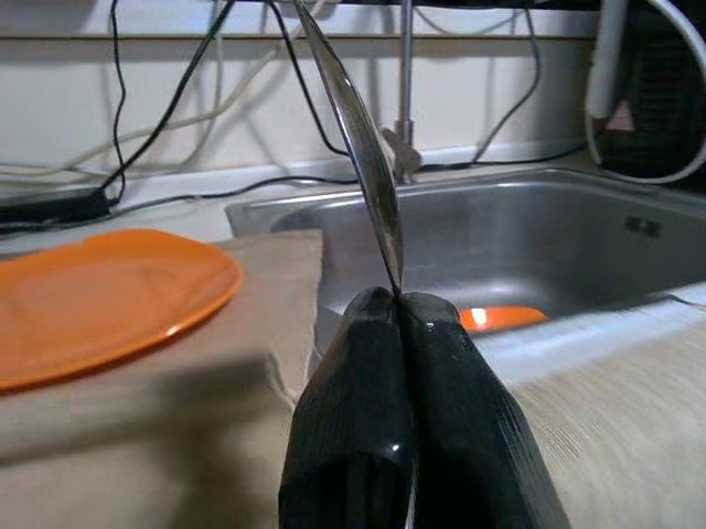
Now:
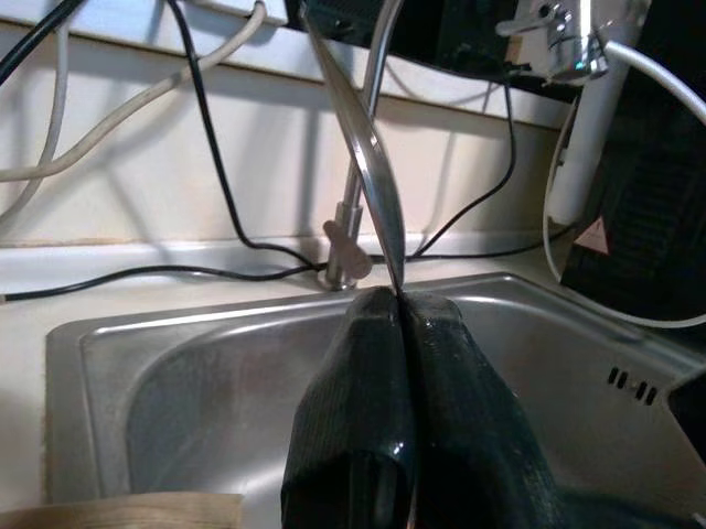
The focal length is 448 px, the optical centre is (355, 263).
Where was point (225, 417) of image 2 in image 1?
[330, 264]
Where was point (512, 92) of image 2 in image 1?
[535, 13]
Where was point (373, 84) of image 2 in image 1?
[405, 28]
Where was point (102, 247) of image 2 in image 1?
[248, 168]
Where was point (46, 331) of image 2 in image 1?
[224, 207]
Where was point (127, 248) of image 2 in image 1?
[262, 168]
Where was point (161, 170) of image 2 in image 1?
[277, 114]
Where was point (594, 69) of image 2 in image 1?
out of view
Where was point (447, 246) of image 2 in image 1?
[500, 154]
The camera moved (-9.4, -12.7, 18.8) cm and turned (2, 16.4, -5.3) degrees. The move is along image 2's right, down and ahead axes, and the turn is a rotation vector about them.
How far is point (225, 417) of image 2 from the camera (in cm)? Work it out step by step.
In image 1: (330, 264)
Lens distortion: small
Corrected for the turn = (330, 264) rotated by (-2, -16.4, 5.3) degrees = (195, 272)
Shift in y = 272 - 417 = -145 px
Pixels from centre = 272 - 263 = 9 px
Depth = (focal length * move down - pixels from centre * move ahead) / shift = (448 * (-12.7) - 9 * 18.8) / (-145) = (-5689.6 - 169.2) / (-145) = -5858.8 / (-145) = 40.4 cm
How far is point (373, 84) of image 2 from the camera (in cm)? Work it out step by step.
In image 1: (405, 28)
Lens distortion: small
Corrected for the turn = (405, 28) rotated by (-2, -16.4, 5.3) degrees = (297, 47)
Shift in x = 297 - 373 = -76 px
Pixels from centre = 297 - 355 = -58 px
Depth = (focal length * move right - pixels from centre * move ahead) / shift = (448 * (-9.4) - (-58) * 18.8) / (-76) = (-4211.2 - (-1090.4)) / (-76) = -3120.8 / (-76) = 41.1 cm
